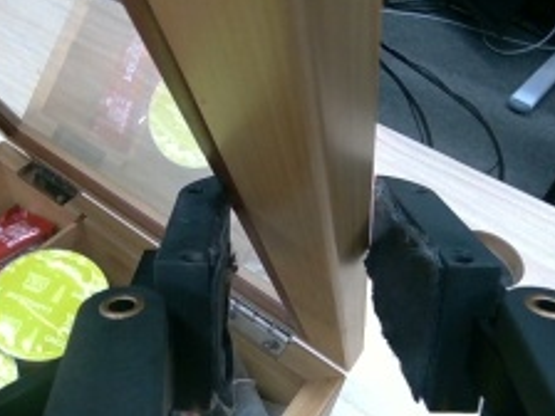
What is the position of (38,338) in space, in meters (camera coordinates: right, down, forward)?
(-0.101, 0.055, 0.225)

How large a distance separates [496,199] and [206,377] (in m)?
0.390

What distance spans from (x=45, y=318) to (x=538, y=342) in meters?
0.213

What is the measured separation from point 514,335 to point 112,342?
0.048m

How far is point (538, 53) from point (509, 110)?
409 mm

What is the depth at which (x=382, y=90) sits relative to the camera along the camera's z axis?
1.627 metres

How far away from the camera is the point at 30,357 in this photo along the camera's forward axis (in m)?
0.220

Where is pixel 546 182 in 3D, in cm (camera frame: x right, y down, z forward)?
(69.5, -6.9, 141.9)

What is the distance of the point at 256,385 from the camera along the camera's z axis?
0.801 feet

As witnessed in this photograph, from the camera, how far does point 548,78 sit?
170.1 centimetres

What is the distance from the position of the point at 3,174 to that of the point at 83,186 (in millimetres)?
56

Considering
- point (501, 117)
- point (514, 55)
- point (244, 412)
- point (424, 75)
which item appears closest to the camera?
point (244, 412)

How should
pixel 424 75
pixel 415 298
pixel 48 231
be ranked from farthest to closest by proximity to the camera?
pixel 424 75, pixel 48 231, pixel 415 298

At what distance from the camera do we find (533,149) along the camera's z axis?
1505mm

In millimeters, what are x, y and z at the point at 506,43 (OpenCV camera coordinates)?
(808, -583, 1905)

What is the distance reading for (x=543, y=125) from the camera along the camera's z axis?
1.587m

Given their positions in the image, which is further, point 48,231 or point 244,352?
point 48,231

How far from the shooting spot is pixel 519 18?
1891mm

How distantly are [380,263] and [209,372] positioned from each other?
1.48 inches

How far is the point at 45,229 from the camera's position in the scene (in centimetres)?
28.5

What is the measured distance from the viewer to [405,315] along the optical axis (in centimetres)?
8.8

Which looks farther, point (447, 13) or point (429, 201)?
point (447, 13)

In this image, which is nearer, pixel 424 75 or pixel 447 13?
pixel 424 75
